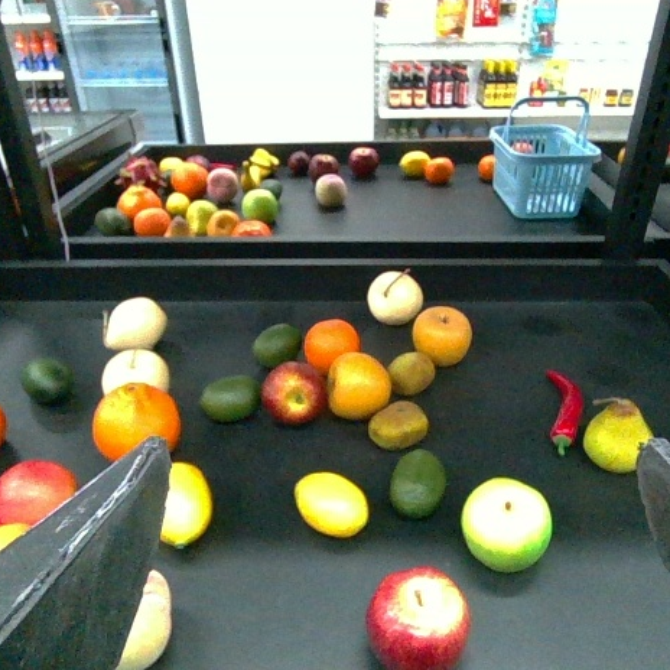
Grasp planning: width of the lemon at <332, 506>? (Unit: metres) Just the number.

0.080

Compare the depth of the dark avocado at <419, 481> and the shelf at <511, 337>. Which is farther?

shelf

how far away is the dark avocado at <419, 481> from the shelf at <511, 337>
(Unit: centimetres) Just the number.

37.8

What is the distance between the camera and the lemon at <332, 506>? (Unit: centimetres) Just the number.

56.3

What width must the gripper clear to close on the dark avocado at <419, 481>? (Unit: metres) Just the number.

0.056

